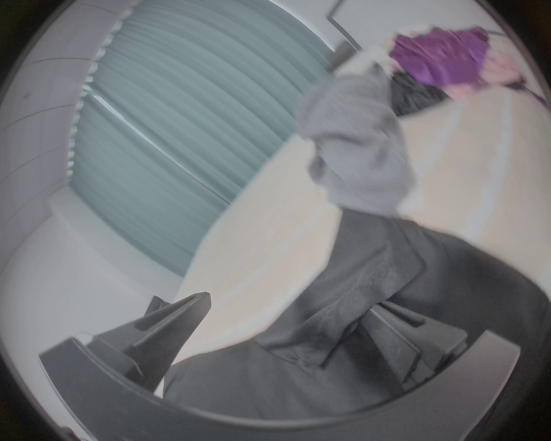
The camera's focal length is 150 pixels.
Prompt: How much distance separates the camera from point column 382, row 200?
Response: It's 10.4 cm away.

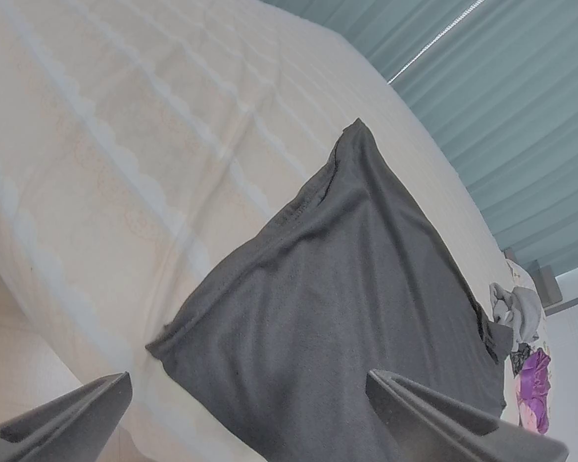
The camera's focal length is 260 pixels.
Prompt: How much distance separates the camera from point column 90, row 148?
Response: It's 13.4 cm away.

